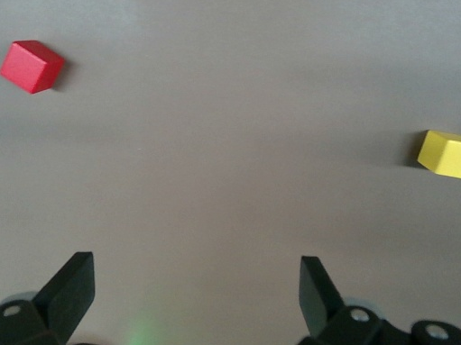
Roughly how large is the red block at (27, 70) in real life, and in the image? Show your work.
Actual size ≈ 6.3 cm
Edges: (19, 85), (43, 45)
Size in the image = √((43 - 19)² + (85 - 45)²) = 47 px
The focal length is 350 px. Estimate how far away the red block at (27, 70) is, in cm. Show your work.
Depth = focal length · actual size / size in the image = 350 · 6.3 / 47 = 46.9 cm
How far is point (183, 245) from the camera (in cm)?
57.3
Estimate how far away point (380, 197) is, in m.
0.535
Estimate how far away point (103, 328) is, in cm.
63.5
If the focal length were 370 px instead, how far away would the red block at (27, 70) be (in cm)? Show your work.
Depth = focal length · actual size / size in the image = 370 · 6.3 / 47 = 49.6 cm
